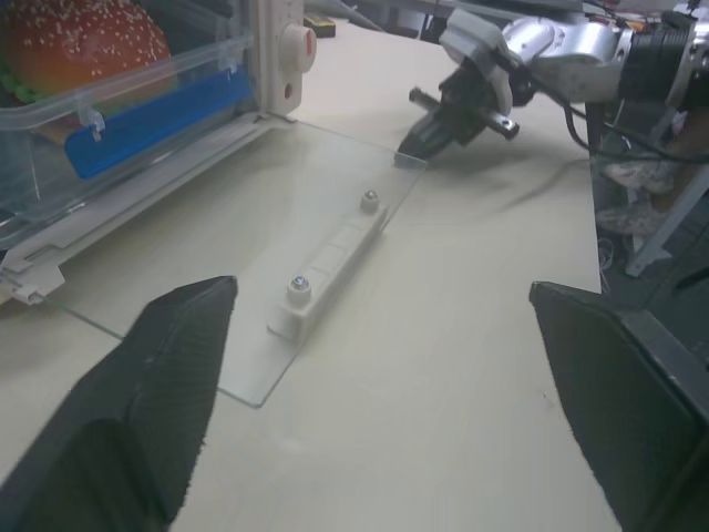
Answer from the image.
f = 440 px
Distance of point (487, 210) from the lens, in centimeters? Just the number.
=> 35
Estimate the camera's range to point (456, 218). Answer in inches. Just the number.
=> 13
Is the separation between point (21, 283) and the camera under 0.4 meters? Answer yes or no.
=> Yes.
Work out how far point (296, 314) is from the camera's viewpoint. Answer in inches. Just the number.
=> 9
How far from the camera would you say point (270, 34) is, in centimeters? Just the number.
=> 33
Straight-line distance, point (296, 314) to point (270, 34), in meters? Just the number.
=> 0.22
